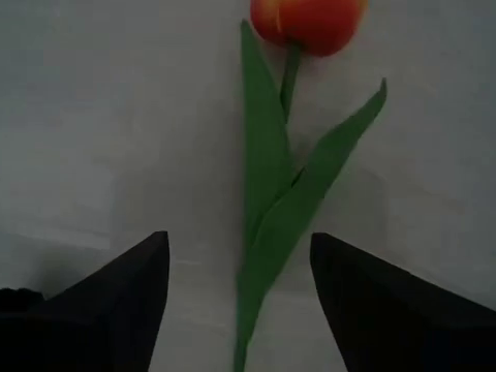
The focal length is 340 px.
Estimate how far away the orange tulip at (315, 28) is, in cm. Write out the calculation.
Physical size ~ 3.2 cm
Opposite edges: (254, 28), (357, 28)
Size in the image = 357 - 254 = 103 px
Distance = focal length * physical size / size in the image = 340 * 3.2 / 103 = 10.6 cm
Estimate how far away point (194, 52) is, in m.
0.126
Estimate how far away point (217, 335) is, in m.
0.138
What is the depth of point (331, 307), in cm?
9.2
